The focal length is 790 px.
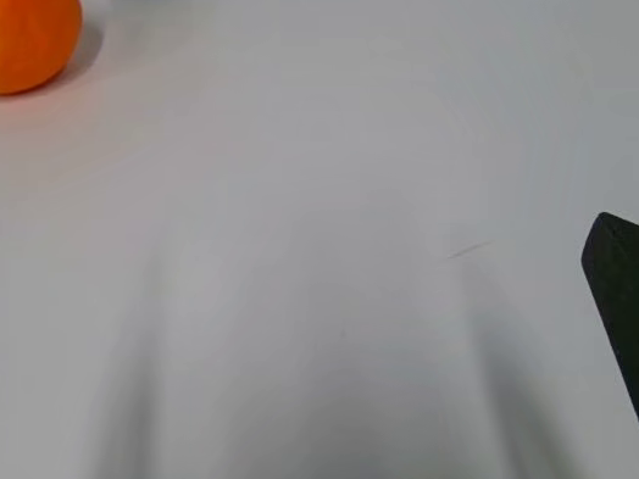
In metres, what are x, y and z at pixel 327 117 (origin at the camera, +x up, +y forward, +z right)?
(0.051, 0.337, 0.002)

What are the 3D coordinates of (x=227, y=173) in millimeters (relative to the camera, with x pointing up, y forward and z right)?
(26, 310, -37)

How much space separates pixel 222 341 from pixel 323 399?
0.126 feet

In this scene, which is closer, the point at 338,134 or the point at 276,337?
the point at 276,337

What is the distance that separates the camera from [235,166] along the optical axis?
1.025 ft

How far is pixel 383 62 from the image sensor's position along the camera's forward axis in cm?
37.0

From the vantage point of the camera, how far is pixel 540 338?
0.25 metres

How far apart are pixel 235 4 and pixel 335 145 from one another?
0.466 feet

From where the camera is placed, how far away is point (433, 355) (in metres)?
0.24

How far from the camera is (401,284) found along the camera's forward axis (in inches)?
10.39

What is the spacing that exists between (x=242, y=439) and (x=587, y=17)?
0.906ft

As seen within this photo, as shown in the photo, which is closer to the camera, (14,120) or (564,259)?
(564,259)

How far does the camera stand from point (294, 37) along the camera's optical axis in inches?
15.42

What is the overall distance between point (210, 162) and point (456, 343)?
0.415 feet

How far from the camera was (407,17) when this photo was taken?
401 millimetres

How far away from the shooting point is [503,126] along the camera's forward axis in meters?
0.33

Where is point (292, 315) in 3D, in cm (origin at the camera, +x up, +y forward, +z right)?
(-2.4, 25.4, -1.0)

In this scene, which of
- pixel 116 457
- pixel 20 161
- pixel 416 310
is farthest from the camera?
pixel 20 161

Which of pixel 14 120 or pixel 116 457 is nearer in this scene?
pixel 116 457

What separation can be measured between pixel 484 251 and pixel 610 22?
0.568 ft

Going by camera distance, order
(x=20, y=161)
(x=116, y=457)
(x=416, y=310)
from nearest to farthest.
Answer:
(x=116, y=457)
(x=416, y=310)
(x=20, y=161)

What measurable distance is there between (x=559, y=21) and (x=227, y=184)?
0.19 m

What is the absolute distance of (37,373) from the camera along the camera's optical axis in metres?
0.23
